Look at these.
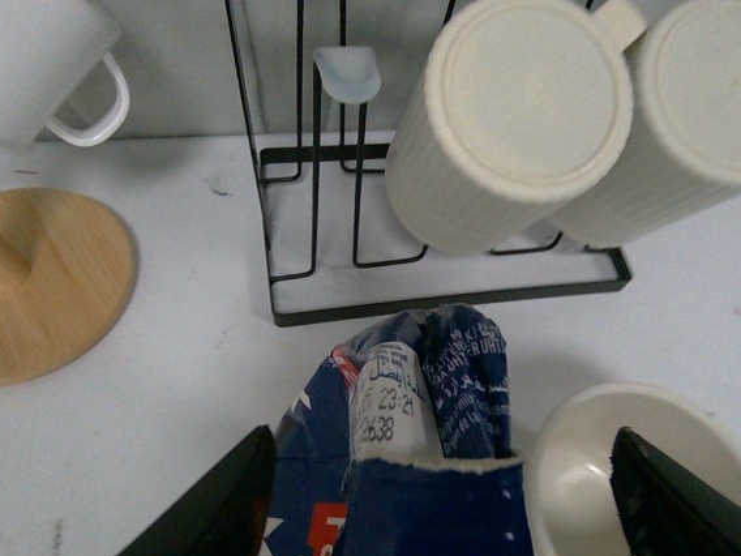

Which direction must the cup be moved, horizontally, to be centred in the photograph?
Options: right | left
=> right
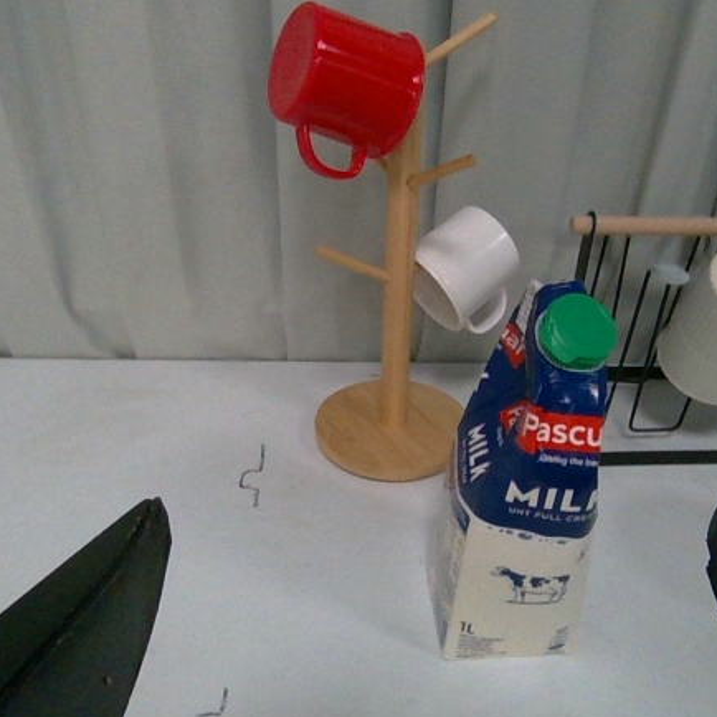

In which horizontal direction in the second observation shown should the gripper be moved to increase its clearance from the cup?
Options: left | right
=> left
